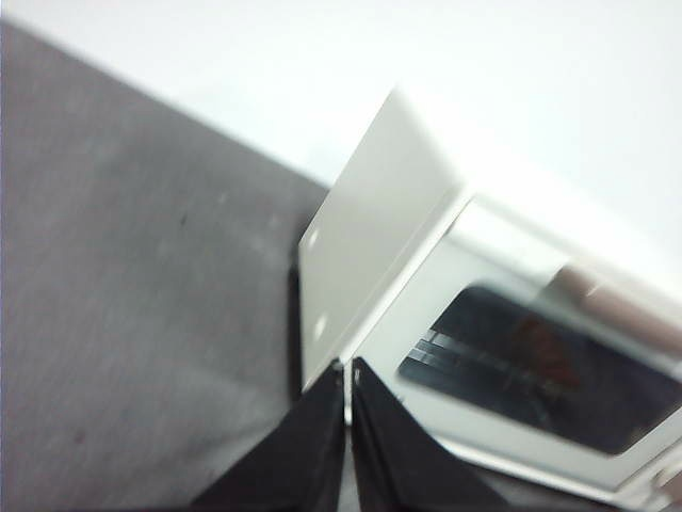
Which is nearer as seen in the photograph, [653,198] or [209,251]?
[209,251]

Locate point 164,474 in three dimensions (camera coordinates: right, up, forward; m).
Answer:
(-0.099, -0.117, 0.262)

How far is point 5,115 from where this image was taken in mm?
455

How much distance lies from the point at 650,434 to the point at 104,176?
53.0cm

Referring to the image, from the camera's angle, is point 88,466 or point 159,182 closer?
point 88,466

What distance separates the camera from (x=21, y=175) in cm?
39.8

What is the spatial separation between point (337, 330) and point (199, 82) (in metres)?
0.49

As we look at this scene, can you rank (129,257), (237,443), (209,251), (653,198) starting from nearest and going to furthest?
(237,443)
(129,257)
(209,251)
(653,198)

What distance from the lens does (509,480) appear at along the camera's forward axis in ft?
1.36

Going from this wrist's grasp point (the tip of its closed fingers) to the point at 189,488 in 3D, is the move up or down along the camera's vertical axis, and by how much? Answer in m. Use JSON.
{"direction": "down", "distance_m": 0.098}

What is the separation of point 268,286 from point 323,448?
386mm

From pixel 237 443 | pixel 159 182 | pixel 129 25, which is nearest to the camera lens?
pixel 237 443

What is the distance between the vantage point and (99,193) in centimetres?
43.6

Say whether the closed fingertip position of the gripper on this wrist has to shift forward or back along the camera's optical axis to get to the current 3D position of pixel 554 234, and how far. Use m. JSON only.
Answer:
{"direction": "forward", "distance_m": 0.136}

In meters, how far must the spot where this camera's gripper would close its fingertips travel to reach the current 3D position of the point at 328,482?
0.05

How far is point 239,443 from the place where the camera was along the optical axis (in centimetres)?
30.2

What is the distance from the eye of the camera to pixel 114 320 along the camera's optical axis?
32.7 cm

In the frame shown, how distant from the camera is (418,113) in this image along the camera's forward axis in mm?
355

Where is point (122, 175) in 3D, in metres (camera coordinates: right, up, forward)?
(-0.224, 0.080, 0.480)

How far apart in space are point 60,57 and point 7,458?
1.855ft

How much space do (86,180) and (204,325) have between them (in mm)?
189

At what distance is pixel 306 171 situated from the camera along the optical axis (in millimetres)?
746

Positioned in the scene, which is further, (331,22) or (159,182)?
(331,22)

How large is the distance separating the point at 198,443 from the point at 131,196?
26.4cm

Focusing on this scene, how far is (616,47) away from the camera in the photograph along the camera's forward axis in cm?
66.0

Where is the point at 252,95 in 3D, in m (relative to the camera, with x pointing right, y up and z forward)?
(-0.136, 0.226, 0.681)

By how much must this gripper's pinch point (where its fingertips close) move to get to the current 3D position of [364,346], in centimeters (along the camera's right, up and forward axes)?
(1.0, -2.8, 16.5)
